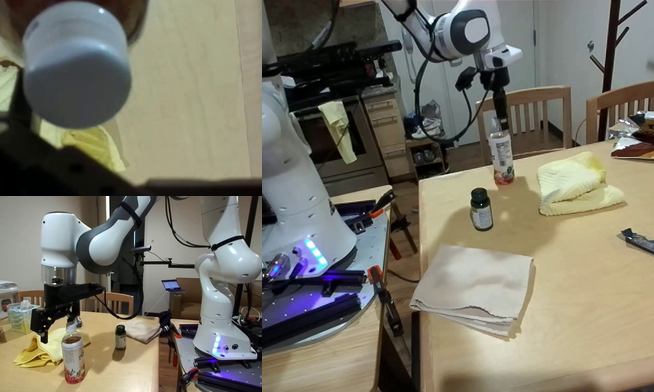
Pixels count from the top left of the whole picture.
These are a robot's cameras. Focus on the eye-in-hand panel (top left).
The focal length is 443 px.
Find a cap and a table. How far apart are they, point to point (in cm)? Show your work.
Cap: at (78, 81), depth: about 13.2 cm
Table: at (187, 66), depth: about 36.9 cm
Gap in the image plane: about 9.0 cm
Depth gap = 36.9 - 13.2 = 23.7 cm
Distance = sqrt(gap in the image plane^2 + depth gap^2) = sqrt(9.0^2 + 23.7^2) = 25.4 cm
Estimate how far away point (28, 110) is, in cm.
13.1
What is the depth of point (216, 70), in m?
0.37
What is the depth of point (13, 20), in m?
0.16
